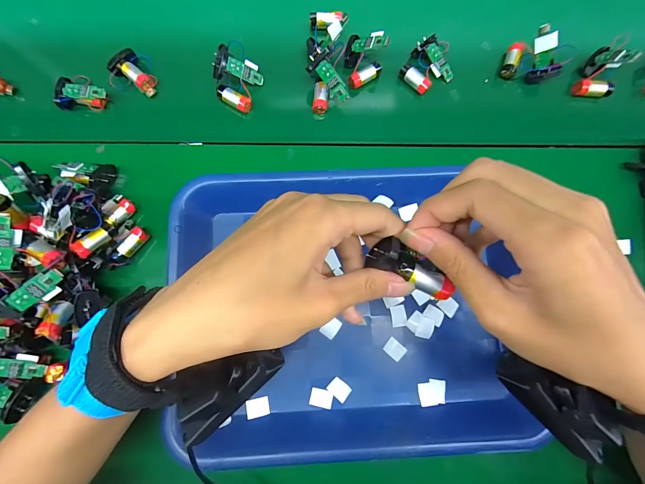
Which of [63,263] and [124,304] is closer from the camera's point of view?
[124,304]

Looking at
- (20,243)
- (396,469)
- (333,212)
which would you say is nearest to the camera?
(333,212)

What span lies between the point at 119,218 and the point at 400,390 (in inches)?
12.50

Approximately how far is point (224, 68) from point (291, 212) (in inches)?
10.08

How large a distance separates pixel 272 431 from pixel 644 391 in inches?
10.39

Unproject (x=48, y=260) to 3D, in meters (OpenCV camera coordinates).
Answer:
(-0.228, 0.015, 0.262)

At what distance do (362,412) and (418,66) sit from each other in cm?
36.7

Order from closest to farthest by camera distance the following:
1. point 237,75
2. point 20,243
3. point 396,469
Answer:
point 20,243
point 396,469
point 237,75

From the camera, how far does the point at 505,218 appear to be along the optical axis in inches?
5.42

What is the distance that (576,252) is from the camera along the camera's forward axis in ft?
0.401

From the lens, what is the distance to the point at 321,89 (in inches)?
13.51

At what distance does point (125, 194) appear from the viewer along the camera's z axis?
1.101 feet

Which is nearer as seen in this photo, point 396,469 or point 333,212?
point 333,212

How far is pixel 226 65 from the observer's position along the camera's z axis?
1.069ft

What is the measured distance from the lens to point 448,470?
296 mm

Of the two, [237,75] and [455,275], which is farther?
[237,75]

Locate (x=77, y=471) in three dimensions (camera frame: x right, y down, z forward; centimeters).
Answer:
(-15.7, 14.7, 20.2)

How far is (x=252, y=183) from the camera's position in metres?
0.301

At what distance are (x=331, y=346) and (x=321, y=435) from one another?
3.16 inches

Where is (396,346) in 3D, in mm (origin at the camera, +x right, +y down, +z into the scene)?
(71, 100, 302)

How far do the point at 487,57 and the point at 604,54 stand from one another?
0.117 metres

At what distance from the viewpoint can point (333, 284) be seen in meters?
0.167

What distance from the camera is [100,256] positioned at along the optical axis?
29.2cm
